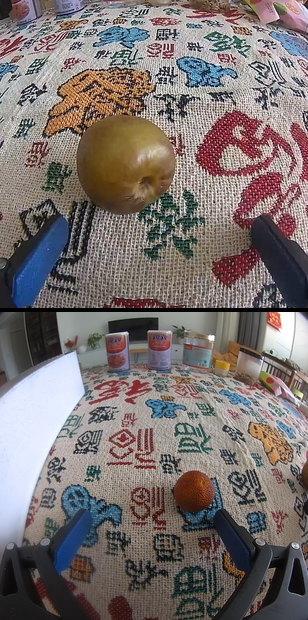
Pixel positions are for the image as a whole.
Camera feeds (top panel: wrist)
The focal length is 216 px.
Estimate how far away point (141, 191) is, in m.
0.09
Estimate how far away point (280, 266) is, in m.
0.07
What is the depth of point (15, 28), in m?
0.34
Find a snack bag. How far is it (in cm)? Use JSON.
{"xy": [281, 9], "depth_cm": 27.1}
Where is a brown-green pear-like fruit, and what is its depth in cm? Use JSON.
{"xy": [126, 164], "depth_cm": 8.7}
